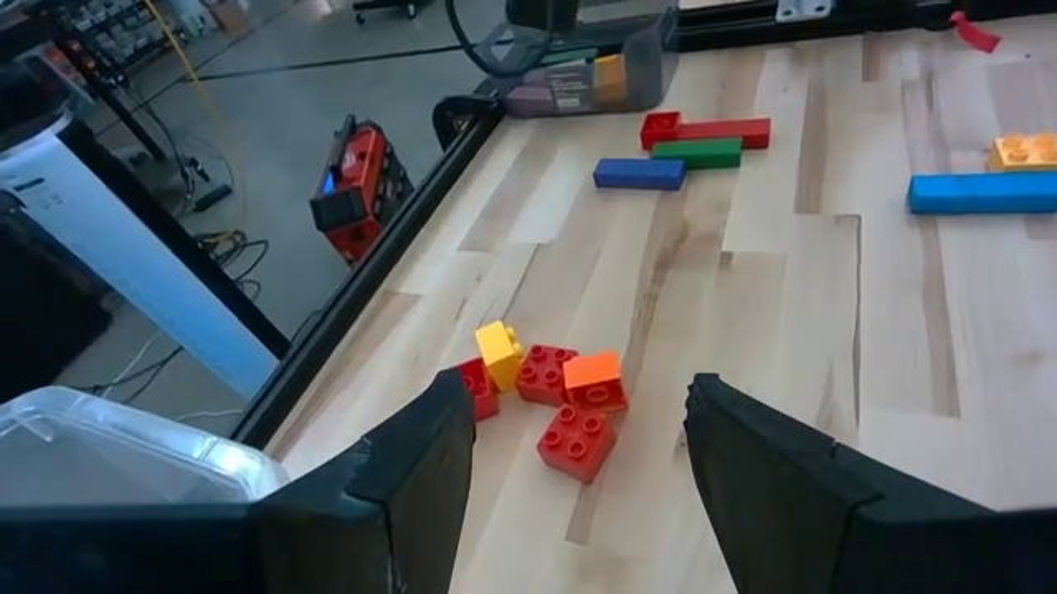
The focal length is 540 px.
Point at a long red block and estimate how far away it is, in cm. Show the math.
Location: (578, 439)
Endpoints: (560, 471), (594, 413)
Apparent size = √((594 - 560)² + (471 - 413)²) = 67 px
True size ≈ 3.7 cm
Distance = focal length × true size / apparent size = 540 × 3.7 / 67 = 29.8 cm
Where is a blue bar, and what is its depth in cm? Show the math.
Location: (639, 174)
Endpoints: (593, 174), (684, 174)
Apparent size = 684 - 593 = 91 px
True size ≈ 7.7 cm
Distance = focal length × true size / apparent size = 540 × 7.7 / 91 = 45.7 cm
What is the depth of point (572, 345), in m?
0.363
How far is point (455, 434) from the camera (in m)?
0.087
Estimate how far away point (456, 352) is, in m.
0.388
